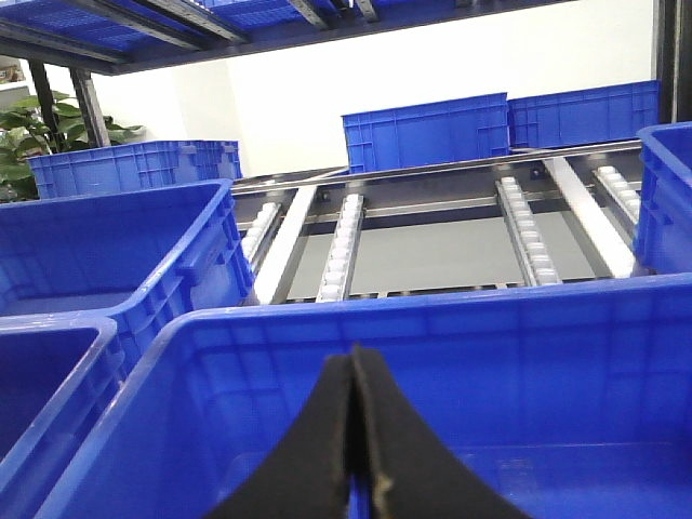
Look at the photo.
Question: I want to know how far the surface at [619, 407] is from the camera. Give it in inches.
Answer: About 17.4 in

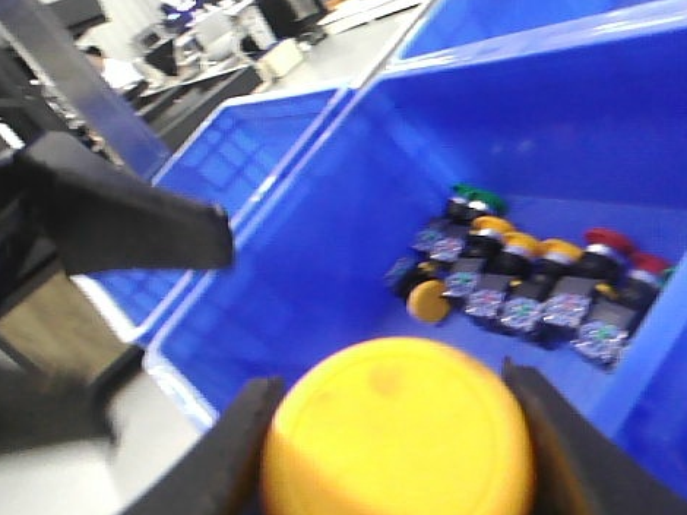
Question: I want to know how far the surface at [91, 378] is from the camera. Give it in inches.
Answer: About 8.5 in

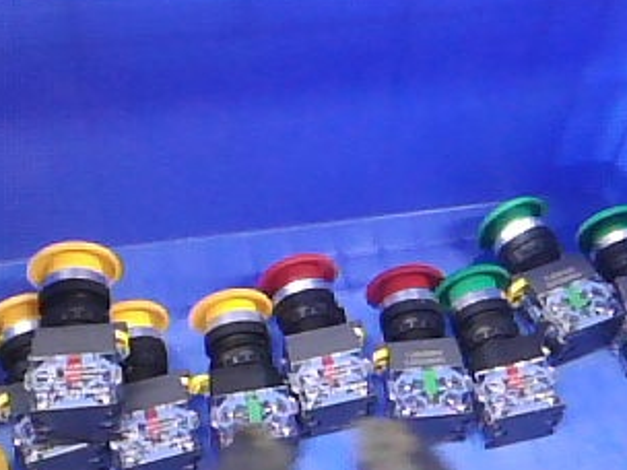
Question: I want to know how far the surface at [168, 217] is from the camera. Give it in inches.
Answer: About 19.5 in

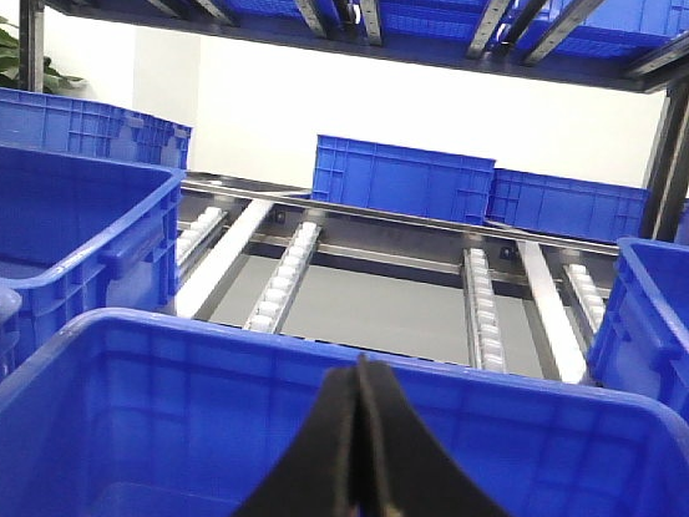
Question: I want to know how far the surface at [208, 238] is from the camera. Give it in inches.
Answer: About 40.6 in

